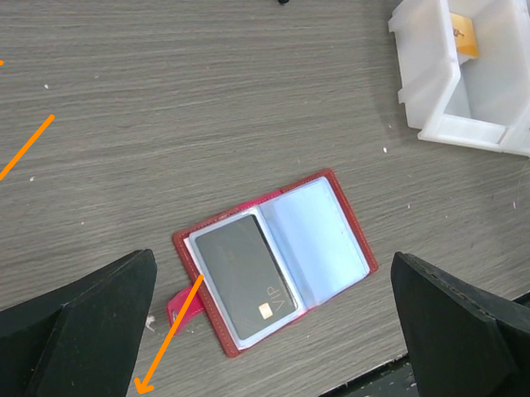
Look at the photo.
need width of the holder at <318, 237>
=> It measures about 4.0in.
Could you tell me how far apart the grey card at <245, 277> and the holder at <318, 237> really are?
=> Roughly 2.9in in a straight line.
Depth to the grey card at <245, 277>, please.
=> The grey card at <245, 277> sits about 12.5in away.
